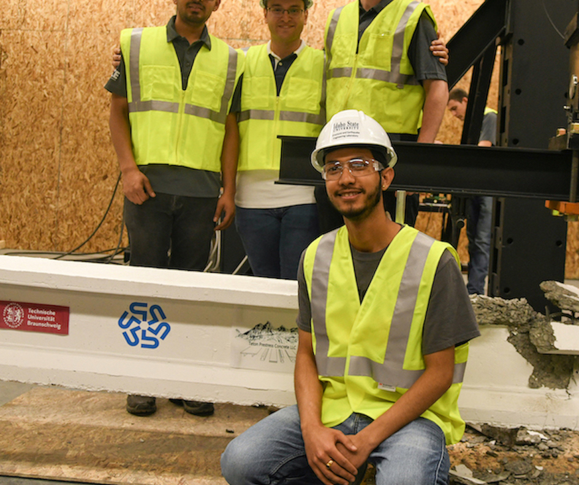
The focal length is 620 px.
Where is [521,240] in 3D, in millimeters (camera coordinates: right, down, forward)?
(1168, -12, 3086)

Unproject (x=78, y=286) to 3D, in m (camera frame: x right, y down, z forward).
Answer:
(-0.82, 0.17, 2.47)

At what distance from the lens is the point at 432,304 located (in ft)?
6.54

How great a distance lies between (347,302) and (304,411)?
39cm

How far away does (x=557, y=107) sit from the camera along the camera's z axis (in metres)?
3.03

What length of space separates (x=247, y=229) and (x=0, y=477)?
1505 mm

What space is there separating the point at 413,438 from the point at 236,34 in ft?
22.7

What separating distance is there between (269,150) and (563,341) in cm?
164

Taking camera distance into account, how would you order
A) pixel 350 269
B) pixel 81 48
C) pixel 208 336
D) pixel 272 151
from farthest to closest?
1. pixel 81 48
2. pixel 272 151
3. pixel 208 336
4. pixel 350 269

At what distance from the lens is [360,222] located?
2.07 meters

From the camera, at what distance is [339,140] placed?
2.04 metres

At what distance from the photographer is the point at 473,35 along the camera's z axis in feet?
10.7

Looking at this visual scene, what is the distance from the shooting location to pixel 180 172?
3.14 meters

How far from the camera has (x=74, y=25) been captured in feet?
26.2

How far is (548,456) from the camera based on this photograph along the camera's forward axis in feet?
9.26

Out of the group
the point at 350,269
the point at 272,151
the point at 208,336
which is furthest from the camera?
the point at 272,151

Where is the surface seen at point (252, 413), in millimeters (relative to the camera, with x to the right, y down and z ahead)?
(-192, 901, 3319)

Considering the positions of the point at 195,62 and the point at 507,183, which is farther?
the point at 195,62

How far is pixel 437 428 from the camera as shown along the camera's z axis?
2.03 metres

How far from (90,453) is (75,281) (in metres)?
0.81

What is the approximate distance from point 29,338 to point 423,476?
65.9 inches

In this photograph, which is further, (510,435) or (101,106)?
(101,106)

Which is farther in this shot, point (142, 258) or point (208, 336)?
point (142, 258)
